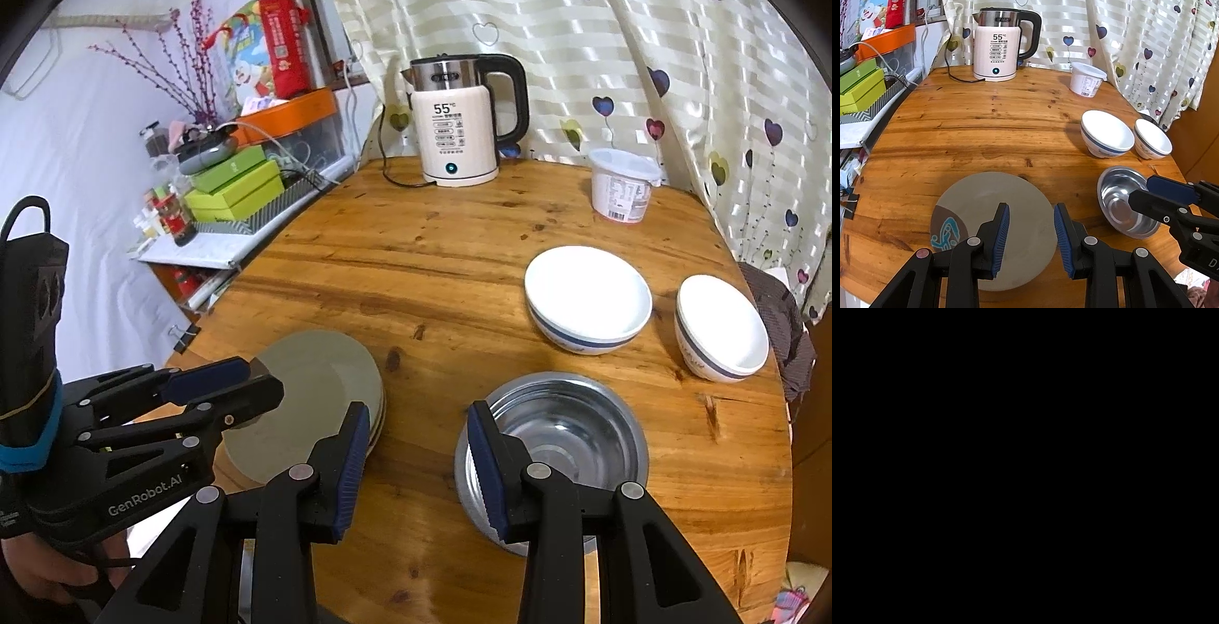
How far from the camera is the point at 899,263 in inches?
5.68

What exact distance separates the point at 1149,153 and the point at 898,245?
0.48 metres

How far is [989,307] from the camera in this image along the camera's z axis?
137 mm

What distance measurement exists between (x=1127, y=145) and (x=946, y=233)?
0.33 metres

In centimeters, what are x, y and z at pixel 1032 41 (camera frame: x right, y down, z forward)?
(1.0, -37.2, 48.6)

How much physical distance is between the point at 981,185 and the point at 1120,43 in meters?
0.72

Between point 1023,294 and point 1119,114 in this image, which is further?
point 1119,114

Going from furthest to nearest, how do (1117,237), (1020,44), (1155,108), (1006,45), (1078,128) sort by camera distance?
1. (1155,108)
2. (1020,44)
3. (1006,45)
4. (1078,128)
5. (1117,237)

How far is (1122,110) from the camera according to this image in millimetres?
512

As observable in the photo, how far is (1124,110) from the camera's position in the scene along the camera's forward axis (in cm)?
51.5

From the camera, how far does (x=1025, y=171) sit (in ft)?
0.93

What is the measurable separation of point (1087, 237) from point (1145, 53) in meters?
1.01

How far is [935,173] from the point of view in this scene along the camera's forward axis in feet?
0.83

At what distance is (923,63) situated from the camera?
59.4cm

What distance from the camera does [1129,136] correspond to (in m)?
0.30

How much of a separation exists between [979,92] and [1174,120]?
1.16 m

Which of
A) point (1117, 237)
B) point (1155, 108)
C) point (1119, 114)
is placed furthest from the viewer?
point (1155, 108)

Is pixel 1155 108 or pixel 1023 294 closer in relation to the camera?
pixel 1023 294

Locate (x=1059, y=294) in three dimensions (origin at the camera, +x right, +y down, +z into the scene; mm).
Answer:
(36, 170, 158)

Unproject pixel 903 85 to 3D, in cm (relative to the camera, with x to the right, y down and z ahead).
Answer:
(-44.1, -24.8, 45.4)

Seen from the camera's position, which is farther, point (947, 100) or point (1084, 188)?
point (947, 100)

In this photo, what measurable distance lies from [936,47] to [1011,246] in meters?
0.78

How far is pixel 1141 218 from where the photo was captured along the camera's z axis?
236mm
